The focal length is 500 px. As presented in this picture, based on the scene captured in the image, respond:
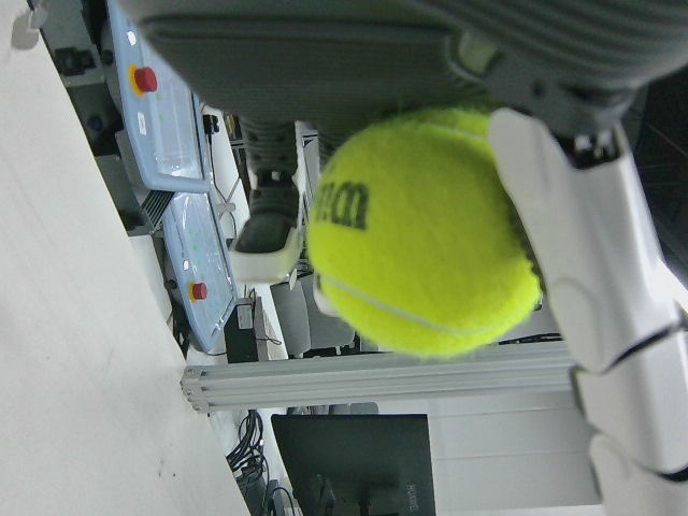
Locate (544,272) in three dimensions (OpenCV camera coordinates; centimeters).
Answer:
(3.6, 0.3, 8.9)

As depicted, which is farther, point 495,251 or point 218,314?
point 218,314

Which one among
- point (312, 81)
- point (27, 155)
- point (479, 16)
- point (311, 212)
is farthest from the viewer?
point (27, 155)

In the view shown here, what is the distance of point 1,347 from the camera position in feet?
1.135

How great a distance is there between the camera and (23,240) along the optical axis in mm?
373

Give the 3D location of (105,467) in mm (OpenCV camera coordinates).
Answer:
(-221, 194, 456)

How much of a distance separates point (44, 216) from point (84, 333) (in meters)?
0.109

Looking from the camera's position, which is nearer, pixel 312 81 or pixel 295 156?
pixel 312 81

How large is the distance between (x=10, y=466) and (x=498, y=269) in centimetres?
38.8

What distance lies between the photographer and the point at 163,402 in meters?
0.575

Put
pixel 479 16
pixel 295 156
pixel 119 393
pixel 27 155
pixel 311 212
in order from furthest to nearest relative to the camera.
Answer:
pixel 119 393 → pixel 27 155 → pixel 295 156 → pixel 311 212 → pixel 479 16

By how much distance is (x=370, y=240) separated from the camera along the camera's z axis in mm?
112

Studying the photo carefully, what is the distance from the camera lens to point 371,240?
11.2 cm

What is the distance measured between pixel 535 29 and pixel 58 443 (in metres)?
0.456

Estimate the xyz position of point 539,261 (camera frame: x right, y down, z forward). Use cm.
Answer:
(3.4, 0.1, 8.8)

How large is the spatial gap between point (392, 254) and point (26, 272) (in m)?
0.366

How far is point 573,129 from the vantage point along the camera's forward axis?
7.3cm

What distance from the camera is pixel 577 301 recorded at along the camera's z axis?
8.4 cm

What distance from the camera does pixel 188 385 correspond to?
636mm

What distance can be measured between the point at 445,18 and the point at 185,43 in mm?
43

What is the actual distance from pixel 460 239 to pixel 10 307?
0.370 metres

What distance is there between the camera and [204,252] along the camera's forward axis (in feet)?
2.623

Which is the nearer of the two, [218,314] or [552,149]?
[552,149]
